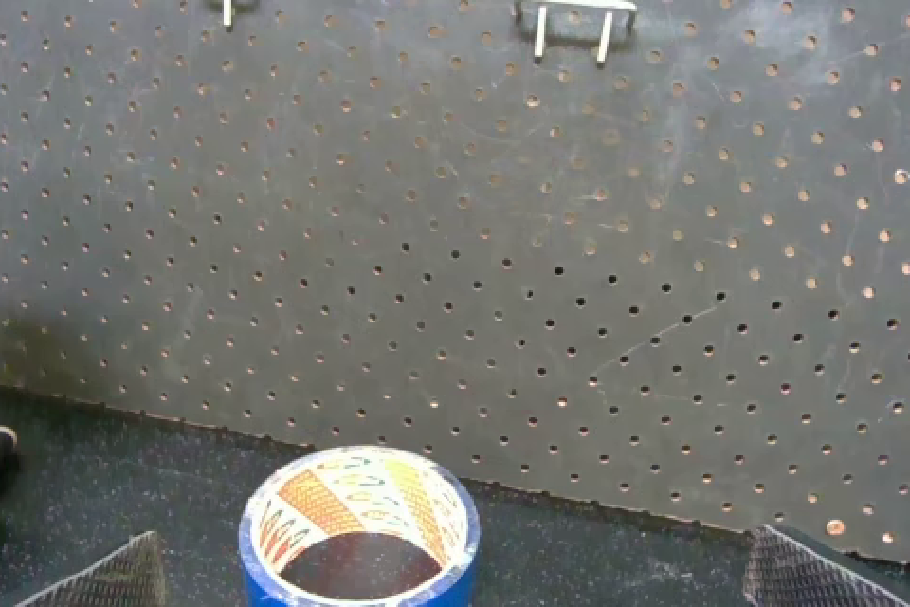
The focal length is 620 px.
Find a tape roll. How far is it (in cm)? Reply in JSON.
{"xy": [357, 492], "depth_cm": 28.0}
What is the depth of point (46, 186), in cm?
34.5
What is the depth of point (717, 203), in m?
0.294
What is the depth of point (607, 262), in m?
0.307
